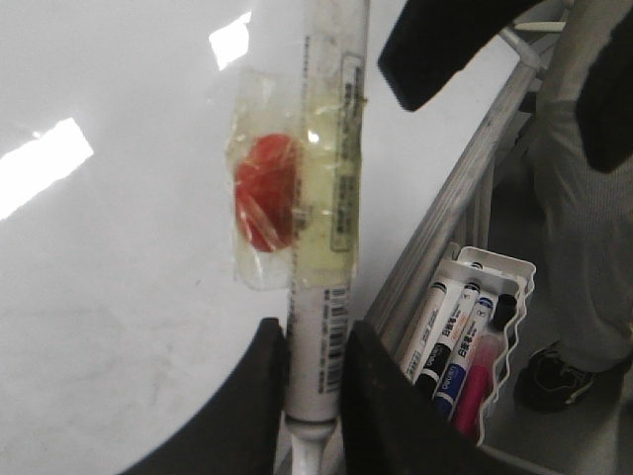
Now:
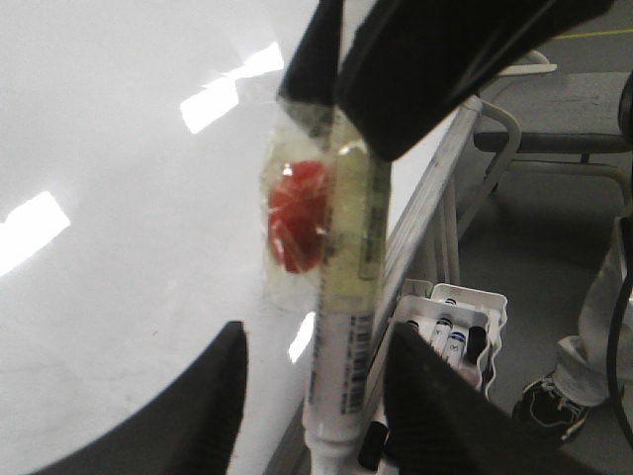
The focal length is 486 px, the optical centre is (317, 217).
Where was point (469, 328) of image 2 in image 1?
[498, 294]
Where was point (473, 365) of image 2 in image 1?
[499, 332]
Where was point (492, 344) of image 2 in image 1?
[519, 312]
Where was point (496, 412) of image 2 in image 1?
on the gripper
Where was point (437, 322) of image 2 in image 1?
[465, 286]
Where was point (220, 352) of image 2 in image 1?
on the gripper
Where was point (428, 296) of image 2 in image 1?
[455, 258]
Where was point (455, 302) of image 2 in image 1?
[481, 266]
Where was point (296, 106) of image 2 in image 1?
moved
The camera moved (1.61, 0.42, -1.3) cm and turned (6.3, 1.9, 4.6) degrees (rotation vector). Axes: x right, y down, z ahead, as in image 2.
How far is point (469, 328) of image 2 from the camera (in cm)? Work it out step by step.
Match in image 1: (498, 294)
Lens distortion: small
Corrected for the turn = (498, 294) rotated by (-6.3, -1.9, -4.6) degrees = (491, 334)
Parallax in x = 491 − 469 = 22 px
Pixels from centre = 491 − 317 = 174 px
Depth = (focal length × move right − pixels from centre × move ahead) / parallax = (486 × 1.61 − 174 × (-1.3)) / 22 = (782.46 − (-226.2)) / 22 = 1008.66 / 22 = 45.8 cm
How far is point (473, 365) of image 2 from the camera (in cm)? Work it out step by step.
Match in image 1: (499, 332)
Lens distortion: small
Corrected for the turn = (499, 332) rotated by (-6.3, -1.9, -4.6) degrees = (497, 373)
Parallax in x = 497 − 473 = 24 px
Pixels from centre = 497 − 317 = 180 px
Depth = (focal length × move right − pixels from centre × move ahead) / parallax = (486 × 1.61 − 180 × (-1.3)) / 24 = (782.46 − (-234)) / 24 = 1016.46 / 24 = 42.4 cm
